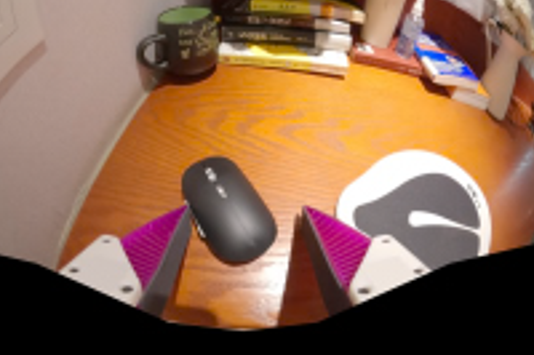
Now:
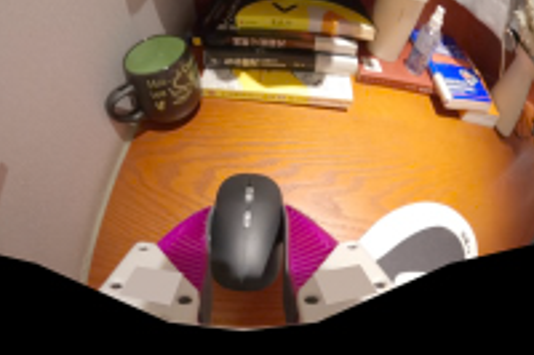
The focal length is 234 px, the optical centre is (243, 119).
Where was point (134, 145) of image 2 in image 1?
[153, 95]
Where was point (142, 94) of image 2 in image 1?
[172, 43]
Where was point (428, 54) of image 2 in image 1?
[414, 39]
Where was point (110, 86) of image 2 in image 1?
[144, 34]
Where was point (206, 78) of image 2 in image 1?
[223, 47]
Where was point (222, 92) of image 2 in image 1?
[236, 58]
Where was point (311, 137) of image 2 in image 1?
[313, 93]
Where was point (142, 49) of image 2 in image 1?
[174, 12]
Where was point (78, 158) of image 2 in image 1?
[105, 82]
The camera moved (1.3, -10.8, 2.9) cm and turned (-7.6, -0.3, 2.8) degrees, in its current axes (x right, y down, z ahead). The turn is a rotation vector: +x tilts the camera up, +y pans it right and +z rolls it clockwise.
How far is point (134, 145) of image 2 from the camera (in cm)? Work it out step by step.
Same point in image 1: (153, 95)
Lens distortion: too large to triangulate
Depth by eye: about 29.4 cm
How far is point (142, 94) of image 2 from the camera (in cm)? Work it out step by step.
Same point in image 1: (172, 43)
Lens distortion: too large to triangulate
Depth by eye: about 24.8 cm
